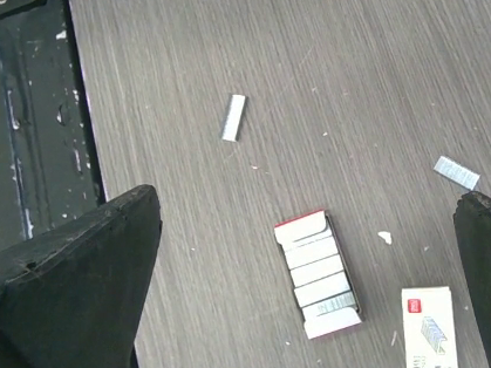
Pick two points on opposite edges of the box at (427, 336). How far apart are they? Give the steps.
Actual size ≈ 3.1 cm
Opposite edges: (403, 338), (454, 334)
Apparent size = √((454 - 403)² + (338 - 334)²) = 51 px
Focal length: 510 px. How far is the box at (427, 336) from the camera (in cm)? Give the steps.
Distance = focal length × actual size / apparent size = 510 × 3.1 / 51 = 31.0 cm
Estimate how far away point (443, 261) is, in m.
0.333
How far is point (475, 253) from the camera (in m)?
0.134
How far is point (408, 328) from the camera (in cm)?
31.2
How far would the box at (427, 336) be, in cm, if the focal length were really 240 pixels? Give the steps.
Distance = focal length × actual size / apparent size = 240 × 3.1 / 51 = 14.6 cm
